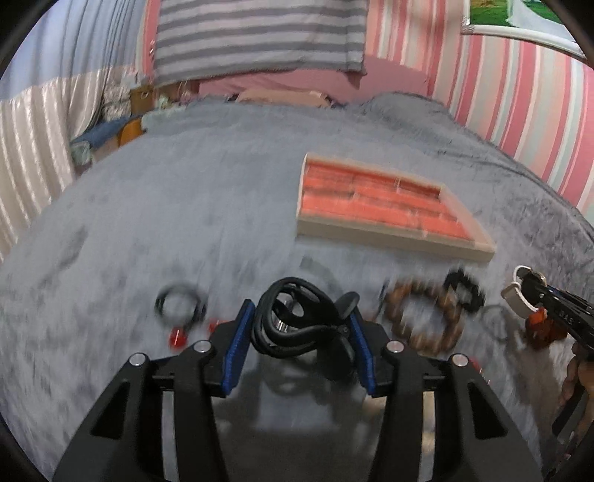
- nearer item, the point at 250,244 vs the point at 116,292: point at 116,292
- closest to lens, the point at 268,178 or the point at 246,291: point at 246,291
- the point at 115,155 z distance from camera (cm): 51.1
- distant one of the point at 325,106, the point at 251,424: point at 325,106
